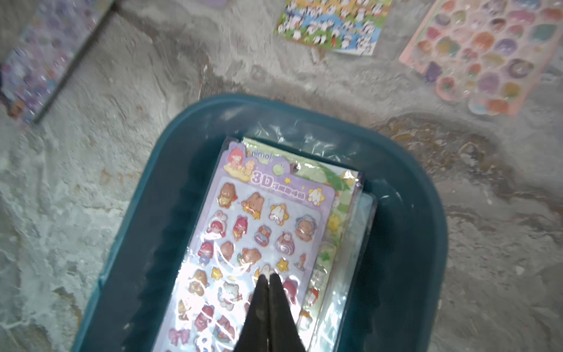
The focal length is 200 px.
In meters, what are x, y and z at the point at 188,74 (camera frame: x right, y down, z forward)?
(-0.088, -0.100, 0.211)

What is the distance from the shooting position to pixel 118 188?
20.2 cm

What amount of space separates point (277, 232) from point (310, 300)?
0.157 ft

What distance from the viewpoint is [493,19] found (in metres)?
0.169

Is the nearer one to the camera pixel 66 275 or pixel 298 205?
pixel 298 205

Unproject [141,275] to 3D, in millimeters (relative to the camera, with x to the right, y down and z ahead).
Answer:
(-87, 65, 134)

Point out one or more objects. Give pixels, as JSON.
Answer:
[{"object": "storage box", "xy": [274, 105]}]

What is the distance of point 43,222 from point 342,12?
37.1cm

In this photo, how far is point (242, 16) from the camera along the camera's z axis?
0.212 metres

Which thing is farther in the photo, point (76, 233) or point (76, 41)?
point (76, 41)

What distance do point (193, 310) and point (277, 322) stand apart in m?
0.113

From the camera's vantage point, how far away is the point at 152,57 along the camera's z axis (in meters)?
0.222

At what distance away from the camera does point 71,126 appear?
0.737 feet

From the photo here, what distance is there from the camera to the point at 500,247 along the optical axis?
0.145m

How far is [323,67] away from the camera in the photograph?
0.616 ft

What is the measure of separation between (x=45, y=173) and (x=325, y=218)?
303 mm

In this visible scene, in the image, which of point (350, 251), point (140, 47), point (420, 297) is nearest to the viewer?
point (420, 297)

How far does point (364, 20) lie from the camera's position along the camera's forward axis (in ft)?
0.614
